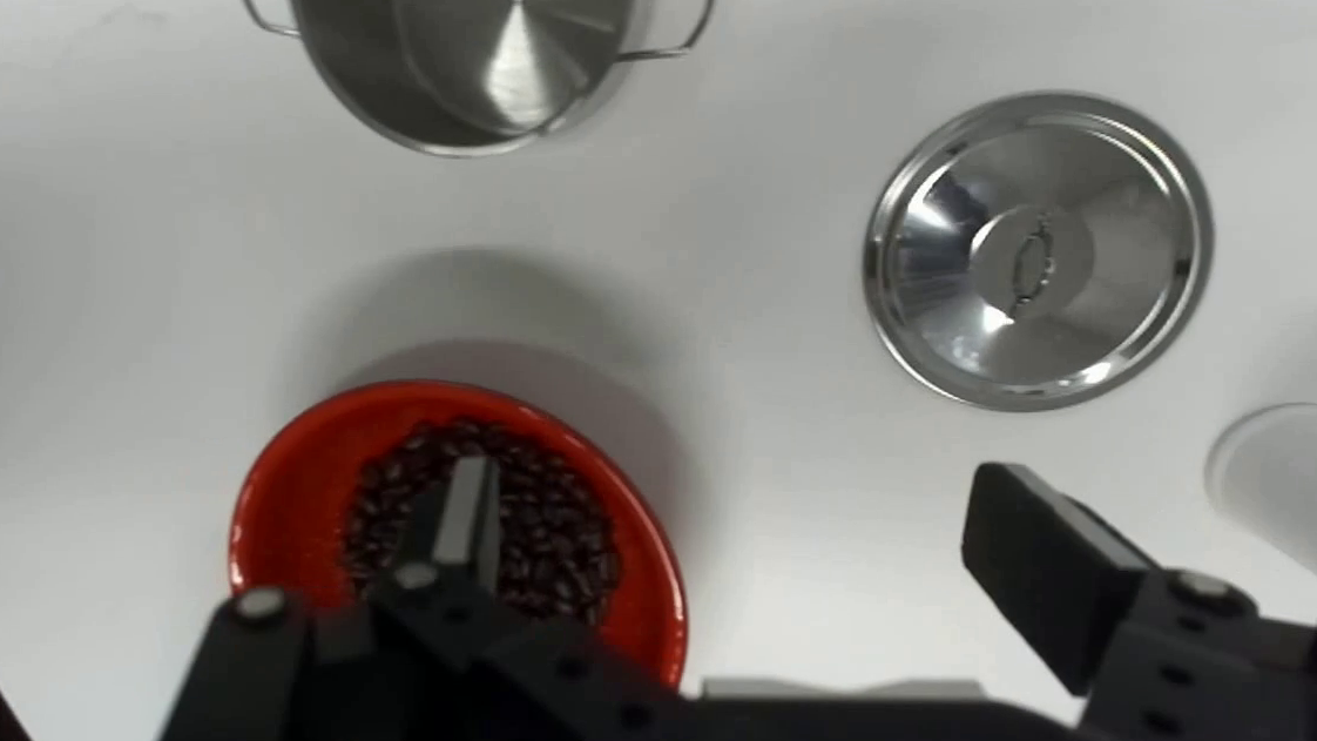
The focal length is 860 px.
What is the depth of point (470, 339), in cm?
32.7
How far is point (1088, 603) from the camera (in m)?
0.128
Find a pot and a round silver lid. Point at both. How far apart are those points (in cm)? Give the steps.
Pot: at (464, 54), depth ≈ 29.3 cm
Round silver lid: at (1038, 254), depth ≈ 28.0 cm
Offset across the image ≈ 20.1 cm
Depth offset = 29.3 − 28.0 = 1.3 cm
Distance = √(offset across the image² + depth offset²) = √(20.1² + 1.3²) = 20.1 cm
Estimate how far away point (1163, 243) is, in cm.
27.1
